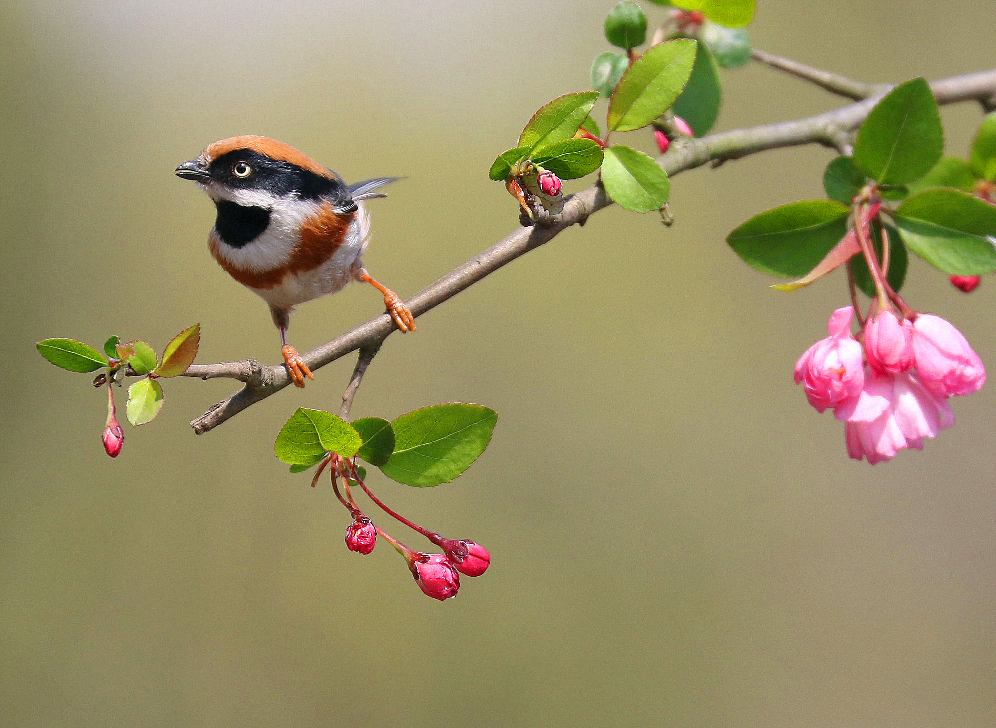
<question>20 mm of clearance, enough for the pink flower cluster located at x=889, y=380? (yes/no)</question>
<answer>No.</answer>
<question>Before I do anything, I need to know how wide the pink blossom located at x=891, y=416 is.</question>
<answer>20 mm.</answer>
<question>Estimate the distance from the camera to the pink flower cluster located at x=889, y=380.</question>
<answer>181 mm.</answer>
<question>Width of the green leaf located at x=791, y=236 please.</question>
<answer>13 mm.</answer>
